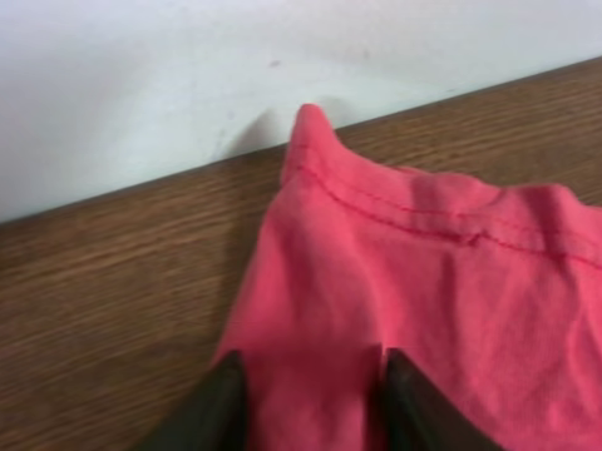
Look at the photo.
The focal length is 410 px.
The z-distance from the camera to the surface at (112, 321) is 11.0 centimeters.
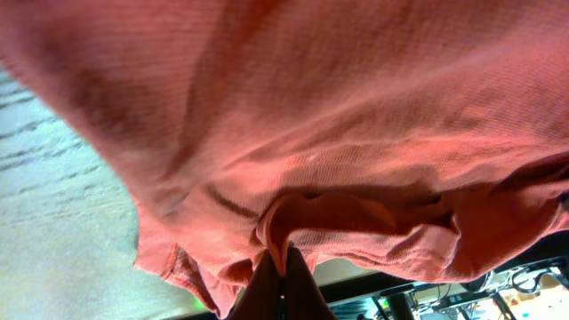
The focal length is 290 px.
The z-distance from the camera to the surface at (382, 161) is 9.1 centimeters.
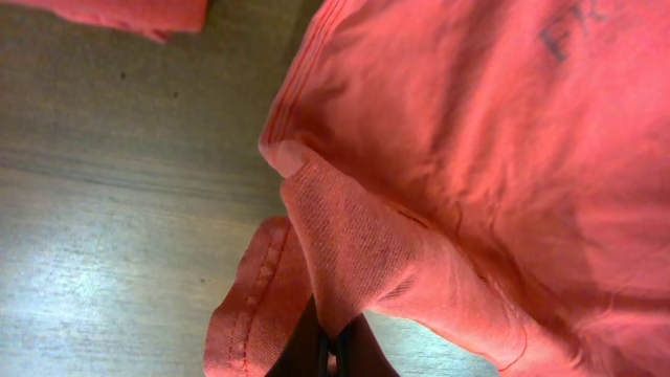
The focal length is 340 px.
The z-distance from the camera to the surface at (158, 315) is 25.0 centimeters.
